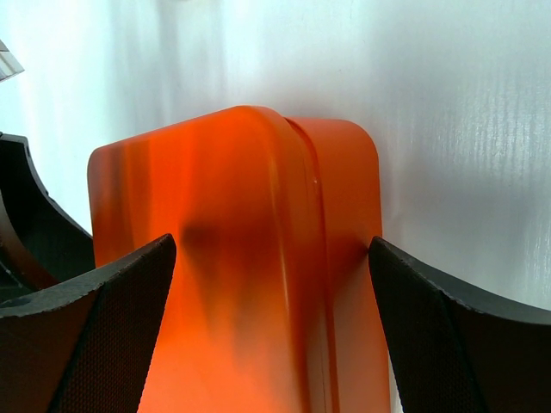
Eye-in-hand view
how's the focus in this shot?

a bit soft and blurry

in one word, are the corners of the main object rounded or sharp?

rounded

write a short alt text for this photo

a glossy orange object with rounded edges sits between two black gripper fingers over a pale surface.

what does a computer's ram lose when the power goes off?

the data stored in it

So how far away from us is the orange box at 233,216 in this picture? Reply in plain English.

Somewhere near 12.4 cm.

